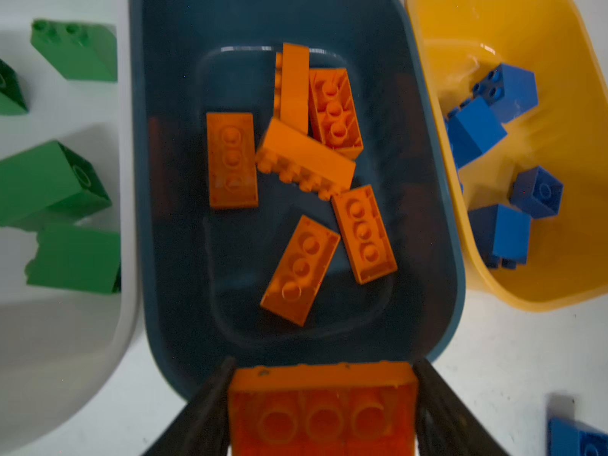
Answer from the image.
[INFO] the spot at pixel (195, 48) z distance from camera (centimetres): 18.9
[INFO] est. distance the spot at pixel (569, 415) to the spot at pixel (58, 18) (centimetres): 49.4
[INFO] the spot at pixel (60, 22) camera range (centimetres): 16.5
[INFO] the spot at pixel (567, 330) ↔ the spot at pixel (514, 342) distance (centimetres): 6.1
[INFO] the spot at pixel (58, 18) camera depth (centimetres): 18.9
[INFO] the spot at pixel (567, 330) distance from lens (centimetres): 22.0
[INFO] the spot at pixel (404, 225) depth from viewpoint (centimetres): 18.4
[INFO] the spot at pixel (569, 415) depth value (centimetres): 20.7
